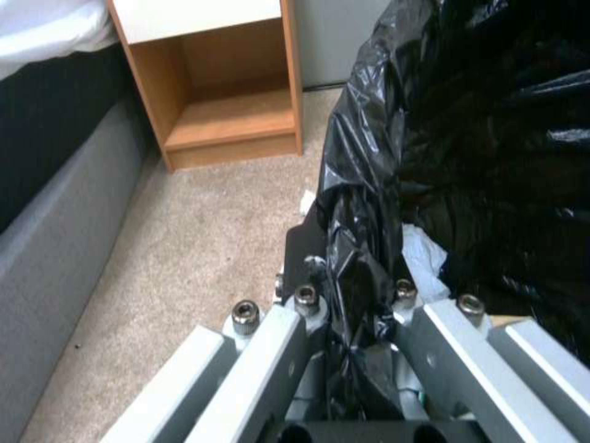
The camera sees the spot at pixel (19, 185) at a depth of four hundred eighty-three millimetres.
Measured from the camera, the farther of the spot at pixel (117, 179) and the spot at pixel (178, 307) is the spot at pixel (117, 179).
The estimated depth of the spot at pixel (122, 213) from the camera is seven hundred forty-four millimetres.
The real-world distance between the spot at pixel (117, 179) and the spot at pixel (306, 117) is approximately five hundred forty-six millimetres.
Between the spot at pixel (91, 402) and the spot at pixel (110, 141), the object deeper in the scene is the spot at pixel (110, 141).
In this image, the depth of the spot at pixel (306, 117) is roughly nine hundred fifty-eight millimetres.
